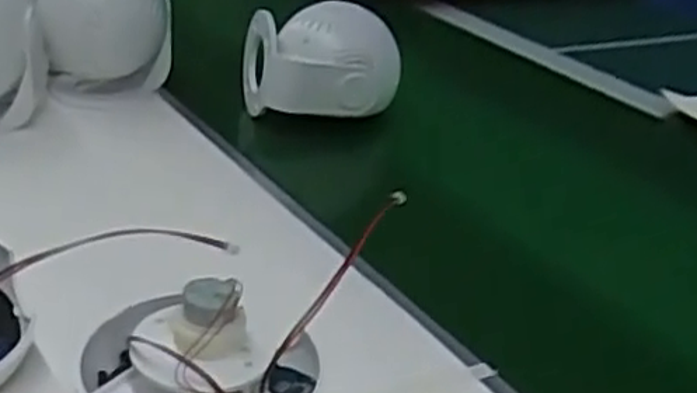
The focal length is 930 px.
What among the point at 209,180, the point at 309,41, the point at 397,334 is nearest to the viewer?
the point at 397,334

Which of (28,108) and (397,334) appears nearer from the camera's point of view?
(397,334)

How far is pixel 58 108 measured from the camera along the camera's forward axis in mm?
773

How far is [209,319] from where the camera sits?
399 millimetres

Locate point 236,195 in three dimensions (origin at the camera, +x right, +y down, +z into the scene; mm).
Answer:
(-78, 0, 641)

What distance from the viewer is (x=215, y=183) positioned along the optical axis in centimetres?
65.5

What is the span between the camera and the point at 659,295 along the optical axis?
0.798 meters

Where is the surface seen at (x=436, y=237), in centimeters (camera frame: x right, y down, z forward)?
(7.6, 3.6, 81.4)

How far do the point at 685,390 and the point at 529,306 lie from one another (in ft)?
0.486

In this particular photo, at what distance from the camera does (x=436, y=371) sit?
0.477 meters

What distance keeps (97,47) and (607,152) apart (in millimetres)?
442

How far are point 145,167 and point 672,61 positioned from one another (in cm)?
67.2

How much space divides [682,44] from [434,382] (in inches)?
29.61

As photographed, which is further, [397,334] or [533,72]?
[533,72]

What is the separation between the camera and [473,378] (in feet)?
1.587

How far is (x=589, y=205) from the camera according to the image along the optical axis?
79.5 centimetres

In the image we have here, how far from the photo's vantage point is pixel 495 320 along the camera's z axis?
0.845 m

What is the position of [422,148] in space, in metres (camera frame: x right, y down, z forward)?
(0.061, -0.040, 0.772)

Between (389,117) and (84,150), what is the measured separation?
0.246 metres

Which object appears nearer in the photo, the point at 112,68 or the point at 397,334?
the point at 397,334

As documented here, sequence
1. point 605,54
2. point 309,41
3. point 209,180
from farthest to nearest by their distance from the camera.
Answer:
point 605,54 > point 309,41 > point 209,180

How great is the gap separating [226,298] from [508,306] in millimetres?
479

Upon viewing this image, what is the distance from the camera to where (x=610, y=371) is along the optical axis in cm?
84.0
